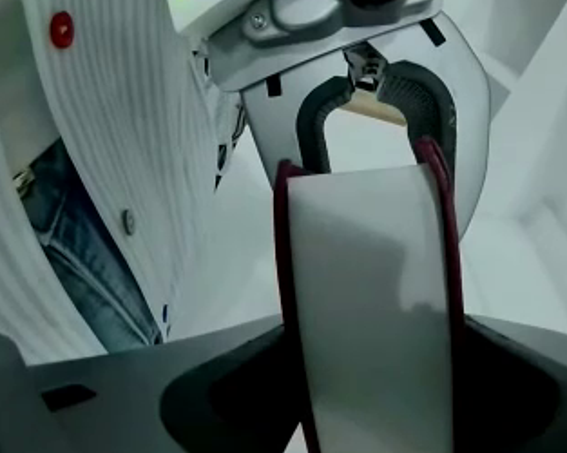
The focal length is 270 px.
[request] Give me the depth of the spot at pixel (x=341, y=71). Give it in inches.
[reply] Its depth is about 4.0 in.
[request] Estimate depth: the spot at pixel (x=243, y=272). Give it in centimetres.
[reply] 38.0 cm from the camera.
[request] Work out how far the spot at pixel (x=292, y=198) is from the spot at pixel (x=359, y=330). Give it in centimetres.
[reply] Close to 4.3 cm.
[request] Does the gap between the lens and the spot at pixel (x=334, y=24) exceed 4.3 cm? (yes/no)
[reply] yes
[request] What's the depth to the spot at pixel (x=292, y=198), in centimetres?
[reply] It's roughly 8.3 cm from the lens.
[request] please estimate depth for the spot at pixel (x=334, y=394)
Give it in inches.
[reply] I'd estimate 3.2 in.
